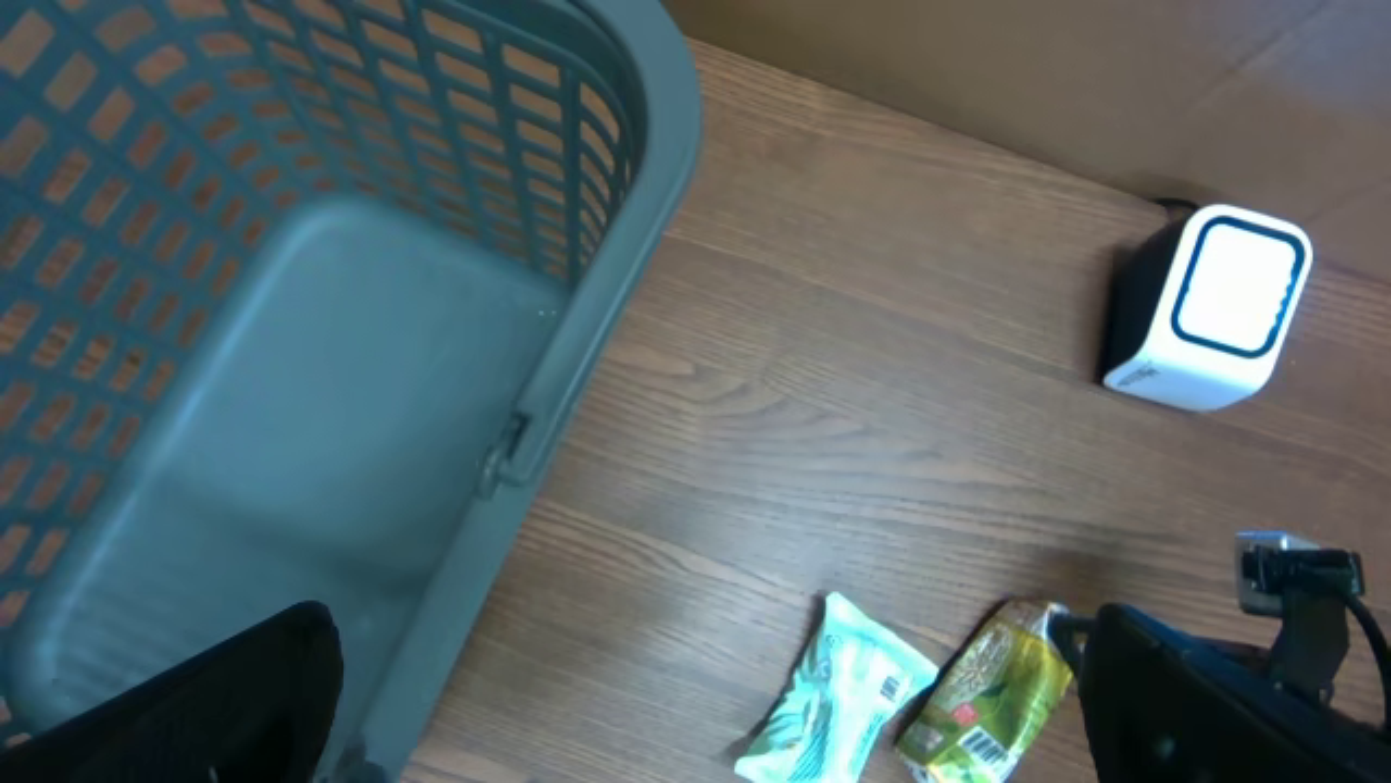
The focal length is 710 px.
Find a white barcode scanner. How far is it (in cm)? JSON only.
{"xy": [1209, 283], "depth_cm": 46.5}
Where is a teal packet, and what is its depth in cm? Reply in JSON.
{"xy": [861, 673], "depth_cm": 43.7}
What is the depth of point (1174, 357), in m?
0.468
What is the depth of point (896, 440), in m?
0.504
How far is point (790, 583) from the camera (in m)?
0.477
